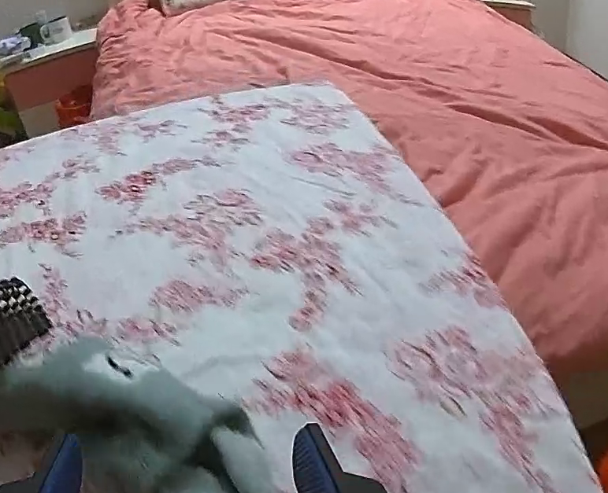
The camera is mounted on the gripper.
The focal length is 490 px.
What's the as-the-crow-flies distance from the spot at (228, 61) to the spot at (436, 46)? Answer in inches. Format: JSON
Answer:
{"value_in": 23.2}
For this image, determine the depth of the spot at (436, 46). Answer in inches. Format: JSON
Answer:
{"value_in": 50.2}
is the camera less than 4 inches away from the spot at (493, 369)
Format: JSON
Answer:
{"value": false}
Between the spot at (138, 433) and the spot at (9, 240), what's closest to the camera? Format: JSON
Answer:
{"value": "spot at (138, 433)"}
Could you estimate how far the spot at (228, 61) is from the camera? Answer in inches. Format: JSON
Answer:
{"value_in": 45.6}
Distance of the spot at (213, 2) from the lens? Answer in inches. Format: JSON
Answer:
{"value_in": 65.6}
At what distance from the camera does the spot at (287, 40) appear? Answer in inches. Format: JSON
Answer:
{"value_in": 50.7}
